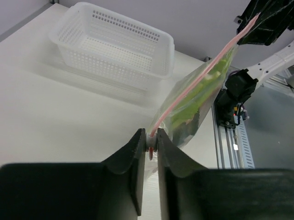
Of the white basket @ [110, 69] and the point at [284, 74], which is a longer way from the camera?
the point at [284, 74]
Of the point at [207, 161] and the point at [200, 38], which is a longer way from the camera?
the point at [200, 38]
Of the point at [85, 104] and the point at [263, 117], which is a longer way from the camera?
the point at [263, 117]
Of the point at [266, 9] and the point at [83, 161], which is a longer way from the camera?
the point at [83, 161]
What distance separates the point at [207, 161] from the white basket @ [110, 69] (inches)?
15.0 inches
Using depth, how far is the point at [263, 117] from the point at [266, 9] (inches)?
22.8 inches
